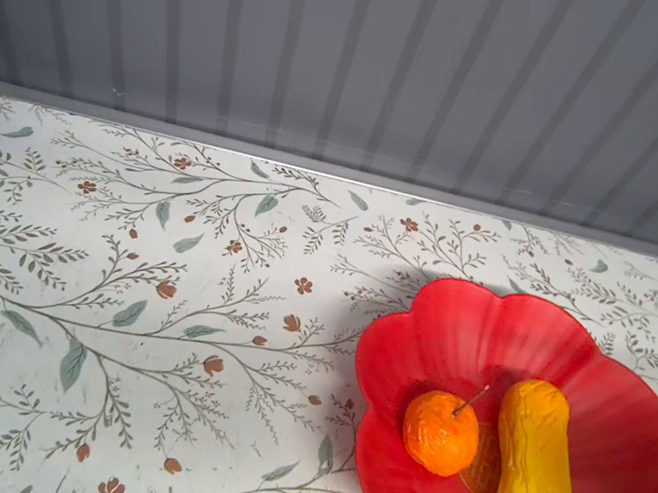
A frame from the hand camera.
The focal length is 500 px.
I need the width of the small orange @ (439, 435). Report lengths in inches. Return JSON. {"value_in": 2.0}
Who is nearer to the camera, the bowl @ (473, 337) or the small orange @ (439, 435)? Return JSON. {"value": "small orange"}
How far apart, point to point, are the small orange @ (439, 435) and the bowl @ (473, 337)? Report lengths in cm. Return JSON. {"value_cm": 10.9}
